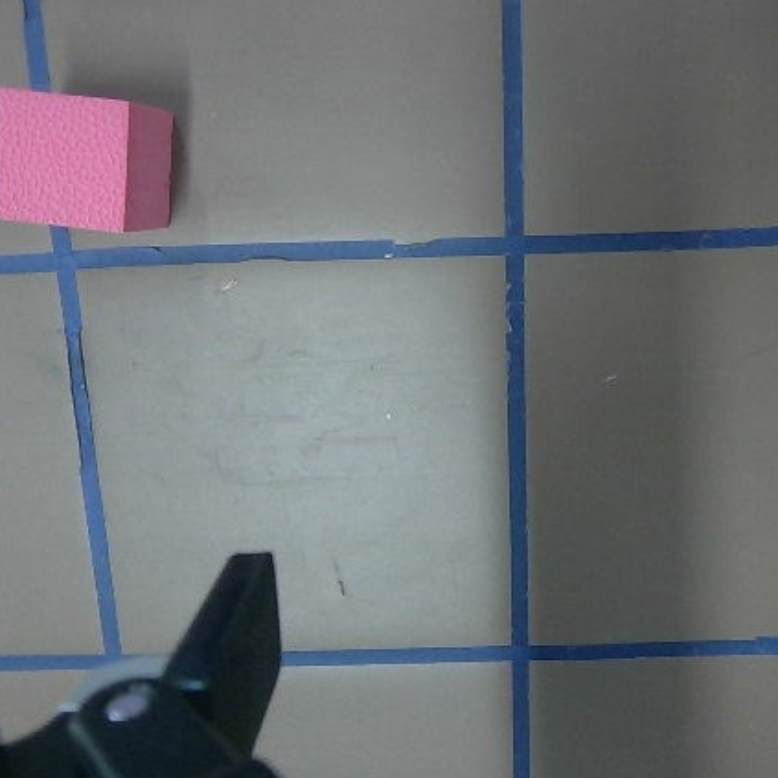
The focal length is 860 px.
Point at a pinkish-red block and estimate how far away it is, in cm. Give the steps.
Location: (83, 162)
Edges: (74, 228), (89, 98)
Apparent span = sqrt((89 - 74)^2 + (228 - 98)^2) = 131 px
Actual span ≈ 5.8 cm
Distance from the camera = focal length * actual span / apparent span = 860 * 5.8 / 131 = 38.1 cm
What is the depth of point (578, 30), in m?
0.431
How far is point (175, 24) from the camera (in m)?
0.431
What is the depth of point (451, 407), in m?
0.473
